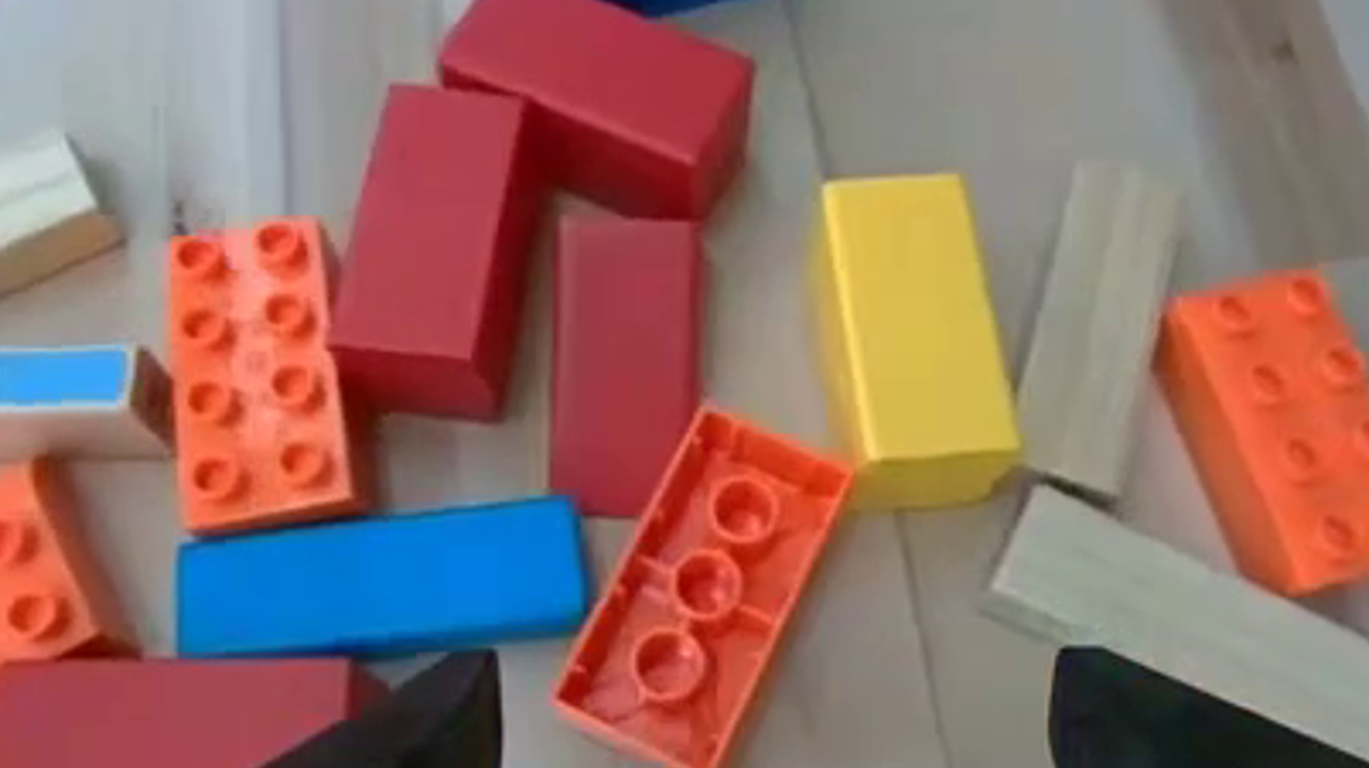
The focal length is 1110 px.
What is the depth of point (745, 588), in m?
0.21
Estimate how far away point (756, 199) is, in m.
0.25
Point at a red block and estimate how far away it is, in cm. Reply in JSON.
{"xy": [636, 90], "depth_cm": 22.5}
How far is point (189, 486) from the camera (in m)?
0.20
